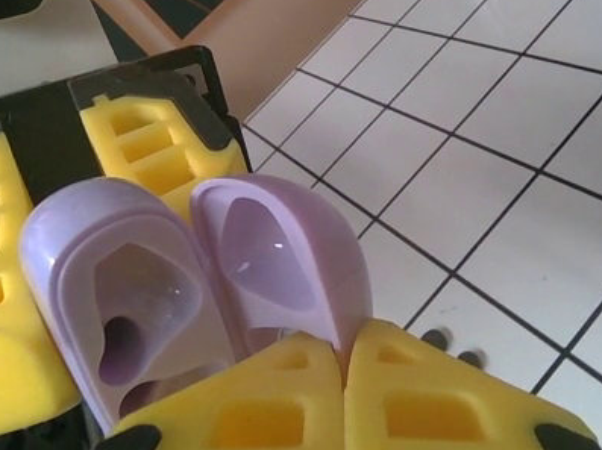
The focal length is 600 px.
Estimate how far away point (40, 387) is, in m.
0.087
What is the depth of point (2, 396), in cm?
9.0
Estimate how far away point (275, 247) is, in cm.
8.6
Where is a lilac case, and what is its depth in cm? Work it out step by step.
Position in the image: (152, 302)
Endpoints: (45, 320), (351, 232)
Apparent size = √((351 − 45)² + (320 − 232)²) = 318 px
Real size ≈ 4.2 cm
Distance = focal length × real size ÷ apparent size = 600 × 4.2 ÷ 318 = 7.9 cm
